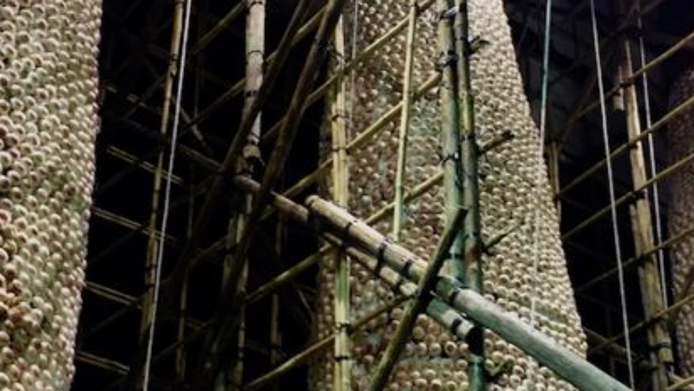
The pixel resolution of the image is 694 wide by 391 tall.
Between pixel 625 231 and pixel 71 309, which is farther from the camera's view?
pixel 625 231

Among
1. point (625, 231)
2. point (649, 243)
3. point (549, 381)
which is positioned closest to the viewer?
point (549, 381)

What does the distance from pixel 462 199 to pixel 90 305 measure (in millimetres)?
3932

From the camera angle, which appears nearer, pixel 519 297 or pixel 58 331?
pixel 58 331

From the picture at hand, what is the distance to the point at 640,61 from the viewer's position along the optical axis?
10035mm

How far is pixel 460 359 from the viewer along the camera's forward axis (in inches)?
227

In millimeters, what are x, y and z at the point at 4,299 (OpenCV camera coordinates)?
(-1016, 306, 4293)

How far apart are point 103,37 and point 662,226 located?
12.6 ft

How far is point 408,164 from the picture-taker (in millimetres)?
6435

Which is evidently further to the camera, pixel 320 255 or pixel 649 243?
pixel 649 243

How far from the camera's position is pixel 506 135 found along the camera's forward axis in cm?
585

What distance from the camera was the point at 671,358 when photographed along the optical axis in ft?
27.8

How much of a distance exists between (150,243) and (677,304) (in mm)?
3293

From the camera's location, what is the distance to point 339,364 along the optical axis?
19.2ft

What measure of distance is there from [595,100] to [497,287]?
15.3ft

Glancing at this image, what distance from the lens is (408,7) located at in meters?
6.94

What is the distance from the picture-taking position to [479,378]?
5048mm

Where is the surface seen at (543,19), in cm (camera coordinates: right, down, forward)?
(145, -130, 1048)

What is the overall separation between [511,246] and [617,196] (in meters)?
4.72

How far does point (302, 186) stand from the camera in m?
6.47

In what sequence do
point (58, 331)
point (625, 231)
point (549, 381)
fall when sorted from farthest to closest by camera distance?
point (625, 231), point (549, 381), point (58, 331)

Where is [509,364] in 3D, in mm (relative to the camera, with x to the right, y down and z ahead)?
(568, 591, 4992)

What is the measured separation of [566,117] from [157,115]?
356 cm
